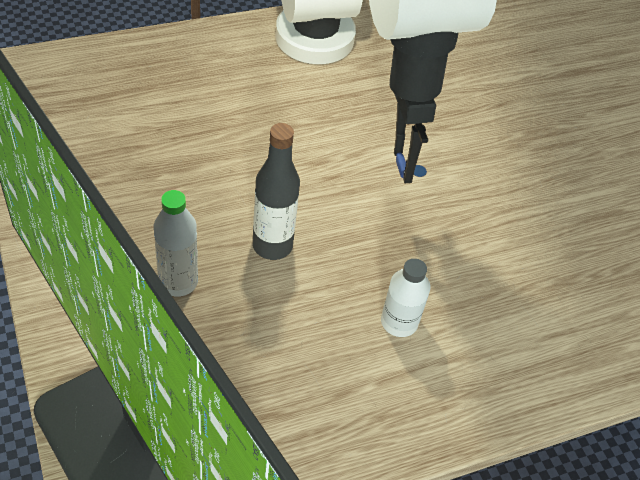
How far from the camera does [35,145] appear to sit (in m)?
0.799

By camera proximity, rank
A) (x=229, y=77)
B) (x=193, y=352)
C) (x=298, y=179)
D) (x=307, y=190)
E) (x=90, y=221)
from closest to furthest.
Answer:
(x=193, y=352)
(x=90, y=221)
(x=298, y=179)
(x=307, y=190)
(x=229, y=77)

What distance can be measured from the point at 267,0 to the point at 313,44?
151.1 centimetres

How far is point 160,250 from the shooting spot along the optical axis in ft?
3.755

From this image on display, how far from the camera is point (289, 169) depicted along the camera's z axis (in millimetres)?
1148

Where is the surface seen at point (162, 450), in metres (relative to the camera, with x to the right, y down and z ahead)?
(-0.161, 0.215, 0.897)

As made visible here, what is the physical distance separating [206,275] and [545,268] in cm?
50.1

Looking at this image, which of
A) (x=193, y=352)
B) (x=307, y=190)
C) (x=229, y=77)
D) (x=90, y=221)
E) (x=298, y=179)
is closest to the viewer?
(x=193, y=352)

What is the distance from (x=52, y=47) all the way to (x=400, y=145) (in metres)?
0.668

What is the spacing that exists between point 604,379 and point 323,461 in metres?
0.408

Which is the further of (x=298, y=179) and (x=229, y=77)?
(x=229, y=77)

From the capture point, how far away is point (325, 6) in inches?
57.69

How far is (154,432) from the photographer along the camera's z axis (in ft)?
2.931

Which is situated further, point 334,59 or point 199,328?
point 334,59

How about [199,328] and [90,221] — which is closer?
[90,221]

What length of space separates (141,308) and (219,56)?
2.977 ft

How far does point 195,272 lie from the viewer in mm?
1201

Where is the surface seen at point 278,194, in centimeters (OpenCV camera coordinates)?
(-5.5, -6.0, 116.1)

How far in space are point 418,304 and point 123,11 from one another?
6.679 feet

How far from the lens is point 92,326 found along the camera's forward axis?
37.17 inches

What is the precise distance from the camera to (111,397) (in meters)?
1.101

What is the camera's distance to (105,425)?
3.534 ft

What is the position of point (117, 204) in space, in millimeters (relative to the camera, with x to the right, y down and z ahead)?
(-302, -53, 1308)
